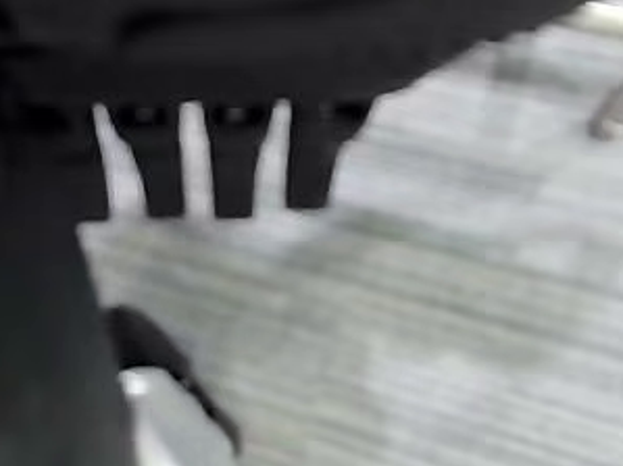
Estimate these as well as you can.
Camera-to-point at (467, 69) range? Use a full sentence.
The camera is separated from the point at (467, 69) by 67.8 cm.

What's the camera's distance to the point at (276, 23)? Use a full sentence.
In camera coordinates, the point at (276, 23) has a depth of 5.7 cm.

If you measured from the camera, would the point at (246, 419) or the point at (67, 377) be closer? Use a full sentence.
When the point at (246, 419) and the point at (67, 377) are compared by distance to the camera, the closer is the point at (67, 377).

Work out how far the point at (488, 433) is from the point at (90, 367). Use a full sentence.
The point at (90, 367) lies at a distance from the point at (488, 433) of about 56.8 cm.

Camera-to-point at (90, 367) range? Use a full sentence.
Relative to the camera, the point at (90, 367) sits at a depth of 7.9 cm.

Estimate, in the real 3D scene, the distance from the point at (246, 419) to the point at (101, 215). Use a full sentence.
The distance from the point at (246, 419) to the point at (101, 215) is 54.9 cm.

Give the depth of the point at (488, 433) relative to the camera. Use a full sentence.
Judging by eye, the point at (488, 433) is 59.1 cm from the camera.

